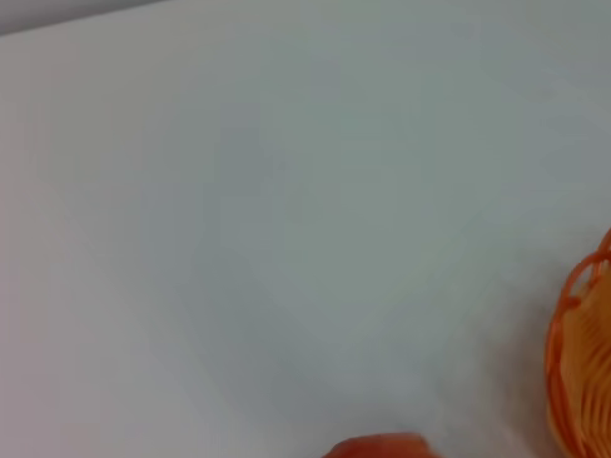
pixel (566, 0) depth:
48.9 centimeters
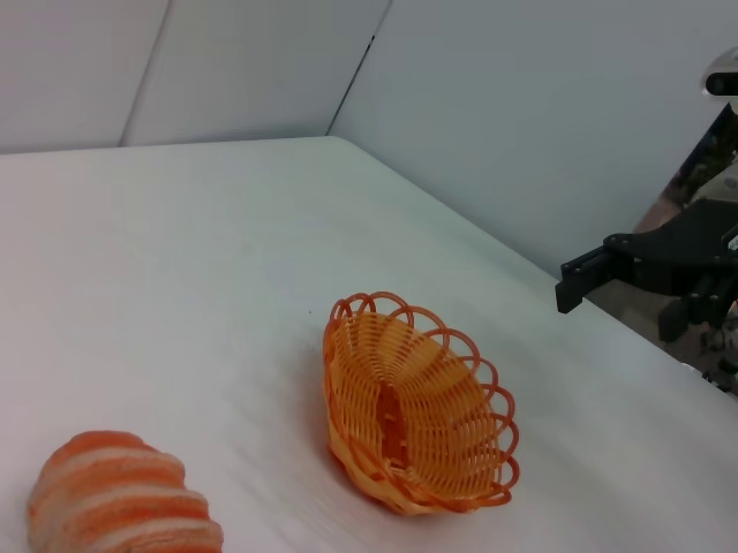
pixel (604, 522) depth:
44.7 centimeters
